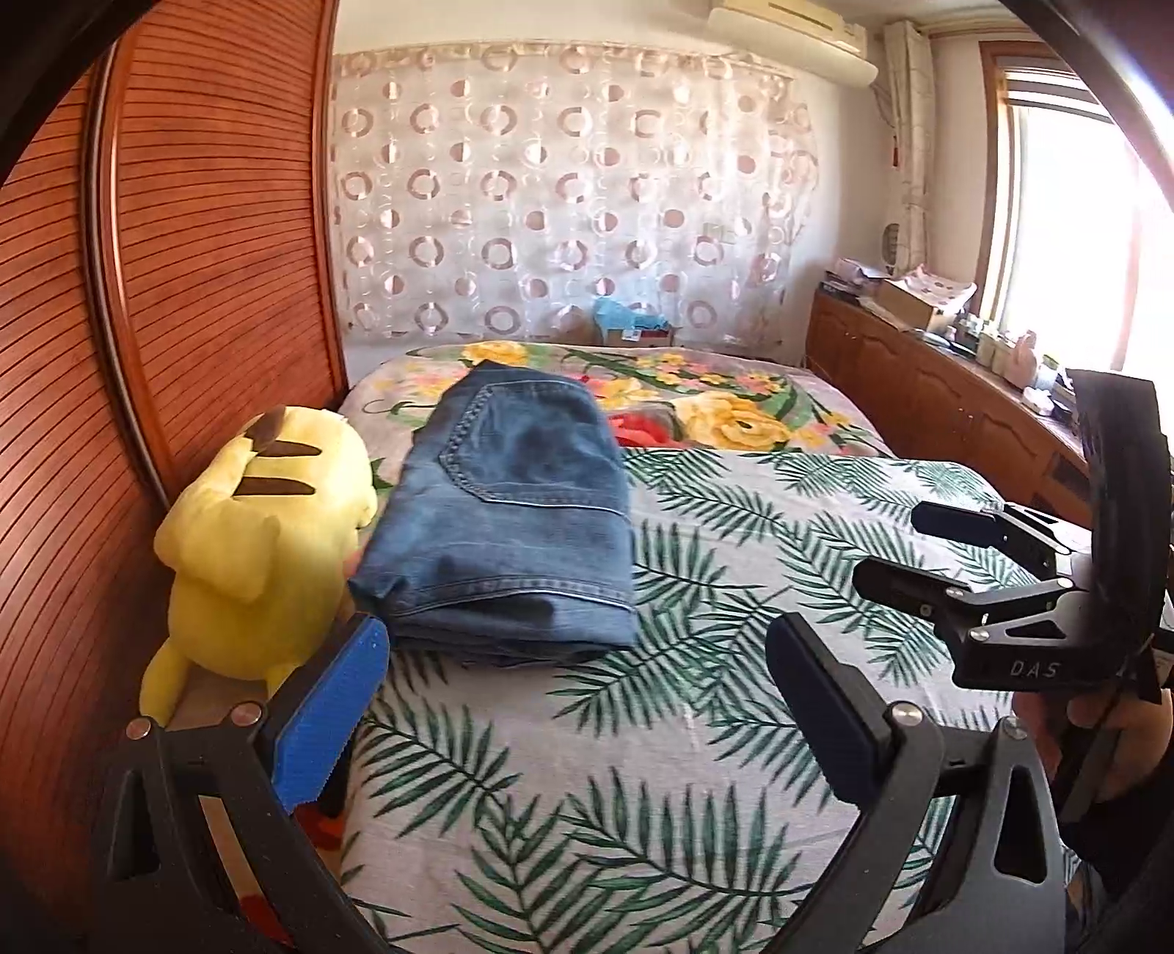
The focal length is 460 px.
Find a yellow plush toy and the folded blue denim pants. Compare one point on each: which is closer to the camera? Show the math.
Yellow plush toy: pixel (265, 544), depth ≈ 36.0 cm
Folded blue denim pants: pixel (507, 514), depth ≈ 27.2 cm
Compare the depths: 27.2 < 36.0
Closer to the camera: folded blue denim pants
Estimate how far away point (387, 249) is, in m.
1.665
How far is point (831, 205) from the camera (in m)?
1.623
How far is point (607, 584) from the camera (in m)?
0.238
